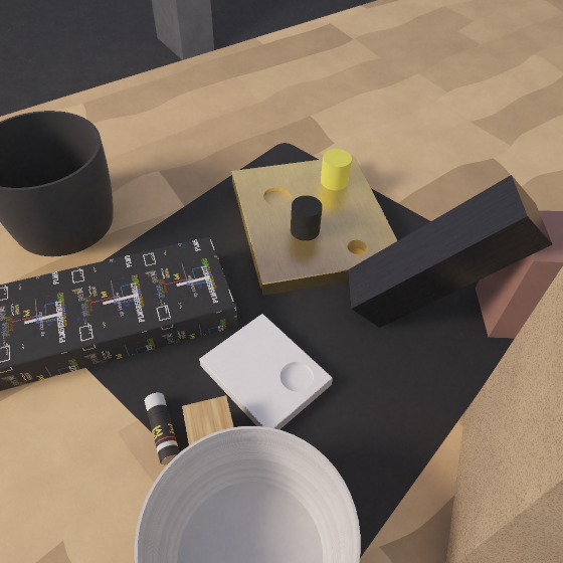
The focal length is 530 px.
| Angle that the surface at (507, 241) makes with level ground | 90 degrees |
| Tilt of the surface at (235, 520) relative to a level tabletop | 0 degrees |
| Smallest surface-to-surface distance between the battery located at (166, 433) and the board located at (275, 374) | 3.8 cm |
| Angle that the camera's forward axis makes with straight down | 39 degrees |
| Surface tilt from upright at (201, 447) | 3 degrees |
